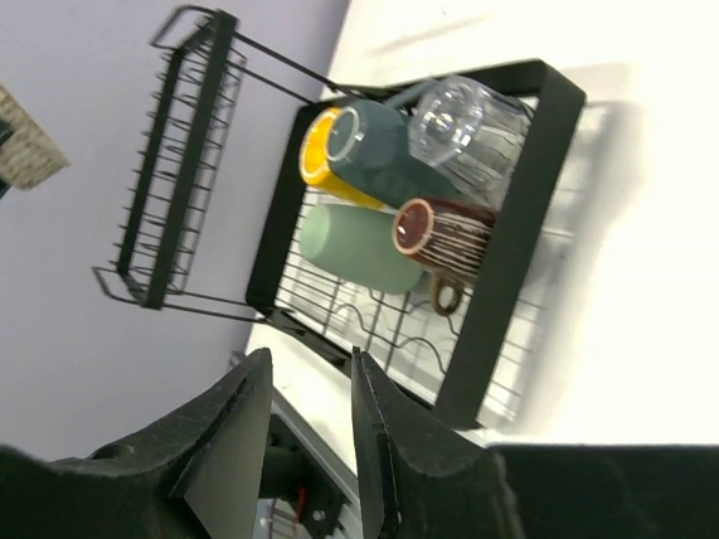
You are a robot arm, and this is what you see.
### The gripper needs to line up with the grey-blue mug seen at (369, 156); what side-to-side move does that take in centimeters? Use a full sentence.
The side-to-side move that centers the gripper on the grey-blue mug seen at (369, 156) is 3.8 cm to the right.

### How much approach distance remains between the fingertips and the grey-blue mug seen at (369, 156) in centimeters? Use a full sentence.
Ignoring sideways offset, the grey-blue mug seen at (369, 156) is ahead of the fingertips along the tool axis by 26.9 cm.

### Determine the axial distance between the fingertips and the yellow mug seen at (315, 173). Give it in centimeters. Use a full sentence.
The axial distance from the jaws to the yellow mug seen at (315, 173) is 33.9 cm.

